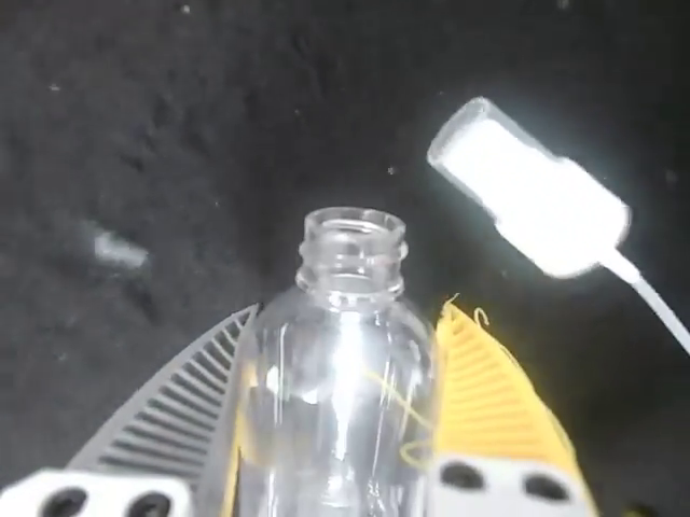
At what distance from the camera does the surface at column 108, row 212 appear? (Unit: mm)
129 mm from the camera.
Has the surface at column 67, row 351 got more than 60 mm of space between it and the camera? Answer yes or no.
yes
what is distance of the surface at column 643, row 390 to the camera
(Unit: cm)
Its depth is about 15.4 cm.
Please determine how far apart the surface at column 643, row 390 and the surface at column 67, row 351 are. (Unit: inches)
About 7.0 in apart.
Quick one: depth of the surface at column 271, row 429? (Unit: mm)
102 mm, roughly.
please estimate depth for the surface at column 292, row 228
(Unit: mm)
Somewhere near 131 mm.
